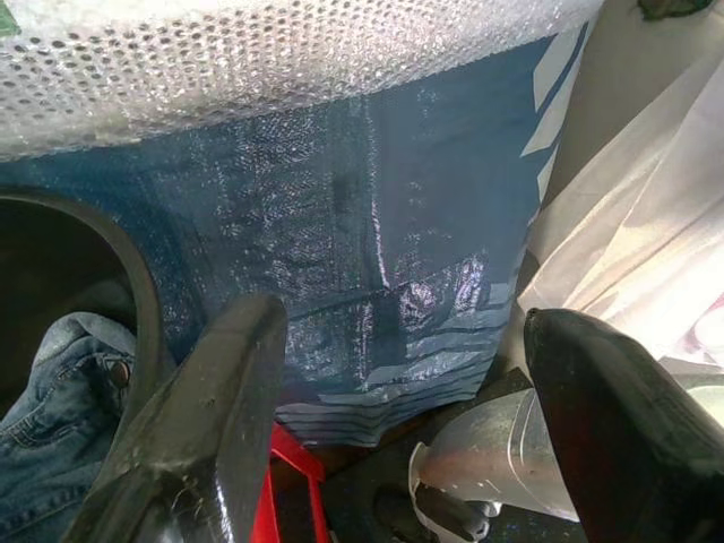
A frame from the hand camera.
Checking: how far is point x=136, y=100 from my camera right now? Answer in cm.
24.4 centimetres
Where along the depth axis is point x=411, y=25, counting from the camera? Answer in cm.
28.0 centimetres
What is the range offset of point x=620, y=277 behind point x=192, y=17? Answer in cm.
30.3 centimetres
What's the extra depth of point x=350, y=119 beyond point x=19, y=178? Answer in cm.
6.3 centimetres
